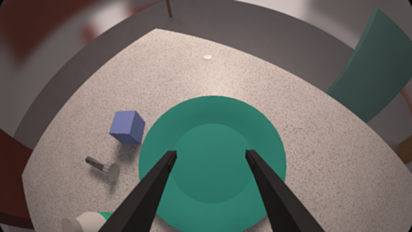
am i left of the bolt
A. Yes
B. No

B

Please give the horizontal and the vertical move that line up the jaws with the plate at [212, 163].
A. 0cm right, then 6cm down
B. 0cm right, then 6cm up

A

Find which of the cube and the coin is closer to the robot's fingertips.
A. the coin
B. the cube

B

